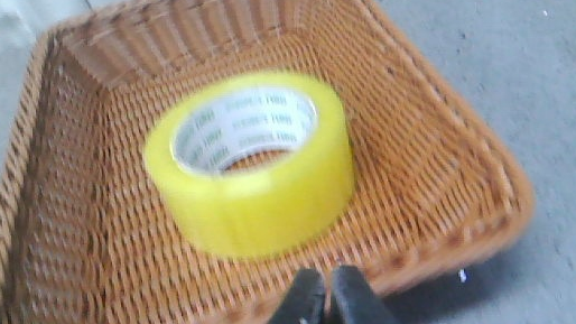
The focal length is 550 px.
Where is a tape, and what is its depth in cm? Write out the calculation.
Pixel: (258, 211)
Edges: (170, 210), (344, 116)
Apparent size = √((344 − 170)² + (210 − 116)²) = 198 px
Physical size ≈ 10.2 cm
Depth = focal length × physical size / apparent size = 550 × 10.2 / 198 = 28.3 cm
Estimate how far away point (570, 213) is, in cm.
30.1
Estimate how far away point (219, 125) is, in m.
0.335
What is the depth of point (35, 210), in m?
0.292
